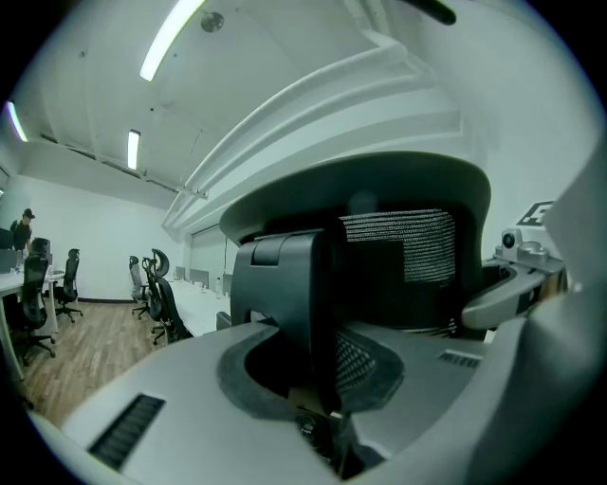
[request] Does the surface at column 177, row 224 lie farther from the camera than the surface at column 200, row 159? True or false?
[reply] true
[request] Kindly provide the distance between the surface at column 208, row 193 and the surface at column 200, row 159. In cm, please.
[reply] around 143 centimeters
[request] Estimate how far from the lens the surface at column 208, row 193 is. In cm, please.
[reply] around 168 centimeters
